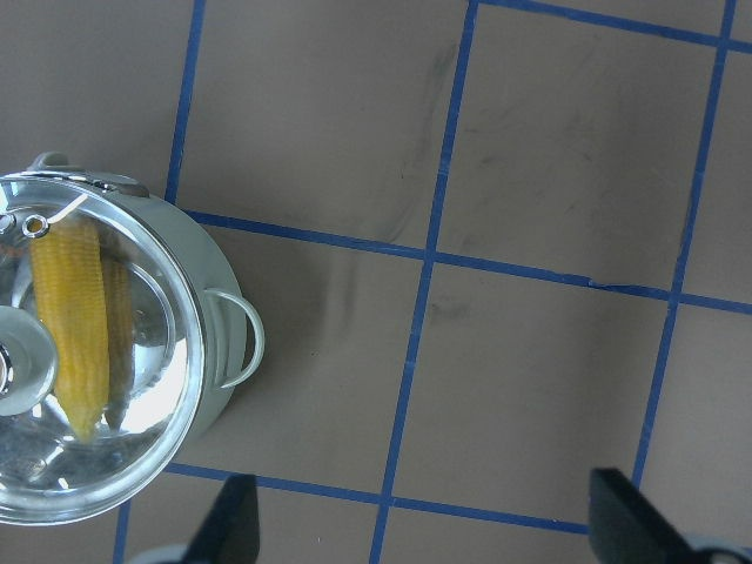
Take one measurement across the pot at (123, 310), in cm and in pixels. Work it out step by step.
Real size ≈ 23.4 cm
Opposite edges: (132, 179), (132, 495)
Size in pixels = 495 - 179 = 316 px
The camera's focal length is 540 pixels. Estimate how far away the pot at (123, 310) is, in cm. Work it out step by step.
Distance from the camera = focal length × real size / size in pixels = 540 × 23.4 / 316 = 40.0 cm
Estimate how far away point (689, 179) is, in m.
0.51
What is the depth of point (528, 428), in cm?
52.3
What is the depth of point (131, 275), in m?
0.44
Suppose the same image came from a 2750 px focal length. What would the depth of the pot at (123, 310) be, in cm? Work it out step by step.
Distance from the camera = focal length × real size / size in pixels = 2750 × 23.4 / 316 = 203.6 cm
